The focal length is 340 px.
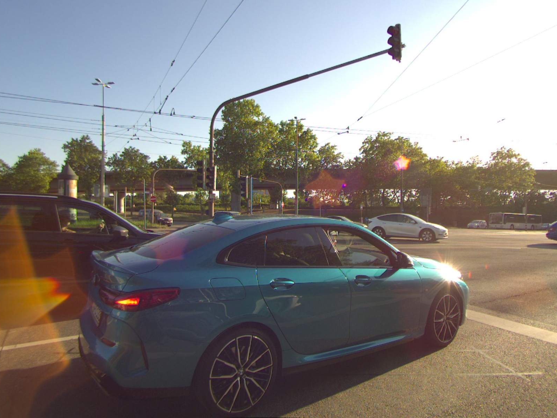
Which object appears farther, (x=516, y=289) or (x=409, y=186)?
(x=409, y=186)

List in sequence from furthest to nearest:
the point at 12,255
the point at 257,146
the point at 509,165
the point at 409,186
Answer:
the point at 509,165 → the point at 409,186 → the point at 257,146 → the point at 12,255

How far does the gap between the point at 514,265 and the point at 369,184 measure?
60.9m

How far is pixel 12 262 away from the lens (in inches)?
168

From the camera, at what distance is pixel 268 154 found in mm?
56377

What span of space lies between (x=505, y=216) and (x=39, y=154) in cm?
9372

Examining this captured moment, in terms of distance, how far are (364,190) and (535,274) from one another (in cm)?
6797

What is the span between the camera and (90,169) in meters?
74.9

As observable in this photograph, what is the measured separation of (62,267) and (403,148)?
7159 cm

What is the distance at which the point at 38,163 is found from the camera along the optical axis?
73.1 metres

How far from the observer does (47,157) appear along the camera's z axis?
75700 millimetres

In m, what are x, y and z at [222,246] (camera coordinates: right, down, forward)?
(-0.44, 0.28, 2.68)

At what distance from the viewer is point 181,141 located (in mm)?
52474

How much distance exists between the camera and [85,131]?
6718 centimetres

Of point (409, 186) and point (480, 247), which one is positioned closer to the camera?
point (480, 247)

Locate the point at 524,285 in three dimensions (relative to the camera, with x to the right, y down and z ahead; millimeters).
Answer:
(5149, 1545, 7374)

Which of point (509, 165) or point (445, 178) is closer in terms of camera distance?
point (445, 178)

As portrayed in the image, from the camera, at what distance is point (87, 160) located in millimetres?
70022

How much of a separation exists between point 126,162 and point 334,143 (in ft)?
149

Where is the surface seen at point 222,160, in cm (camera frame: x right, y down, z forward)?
(-883, -729, 5326)

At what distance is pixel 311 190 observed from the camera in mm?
78038

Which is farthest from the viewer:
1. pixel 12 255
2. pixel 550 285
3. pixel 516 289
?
pixel 550 285

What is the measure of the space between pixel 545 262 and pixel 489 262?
1.96 m
